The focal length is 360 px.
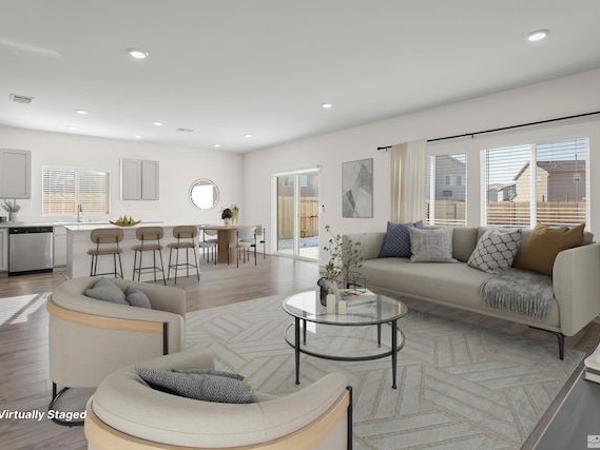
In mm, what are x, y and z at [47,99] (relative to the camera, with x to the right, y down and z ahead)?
(-3547, -1768, 5105)

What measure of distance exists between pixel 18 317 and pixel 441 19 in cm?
506

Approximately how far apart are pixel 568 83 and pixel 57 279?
7.75m

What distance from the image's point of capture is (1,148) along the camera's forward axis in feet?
21.9

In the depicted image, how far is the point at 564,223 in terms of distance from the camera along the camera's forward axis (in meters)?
4.23

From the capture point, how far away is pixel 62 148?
7.30m

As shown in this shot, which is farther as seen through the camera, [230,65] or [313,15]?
[230,65]

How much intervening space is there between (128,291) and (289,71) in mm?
2927

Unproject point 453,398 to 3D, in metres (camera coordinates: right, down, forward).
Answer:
(0.96, 1.09, 2.25)

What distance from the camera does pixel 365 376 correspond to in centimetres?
255

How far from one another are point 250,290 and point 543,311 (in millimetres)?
3518

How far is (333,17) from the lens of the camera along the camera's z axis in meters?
2.93

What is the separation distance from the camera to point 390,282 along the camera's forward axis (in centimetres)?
406

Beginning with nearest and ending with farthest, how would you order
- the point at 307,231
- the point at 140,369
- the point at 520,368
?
the point at 140,369, the point at 520,368, the point at 307,231

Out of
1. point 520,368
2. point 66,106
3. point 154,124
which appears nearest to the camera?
point 520,368

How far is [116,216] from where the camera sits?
7957 millimetres

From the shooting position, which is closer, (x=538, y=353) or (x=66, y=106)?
(x=538, y=353)

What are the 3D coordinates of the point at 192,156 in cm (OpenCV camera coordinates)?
(-268, -171, 903)

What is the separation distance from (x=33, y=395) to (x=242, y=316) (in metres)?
1.93

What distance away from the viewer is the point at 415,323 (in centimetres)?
368

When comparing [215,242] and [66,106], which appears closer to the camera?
[66,106]

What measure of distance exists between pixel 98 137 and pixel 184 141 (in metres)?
1.72

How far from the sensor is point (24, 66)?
3951 millimetres
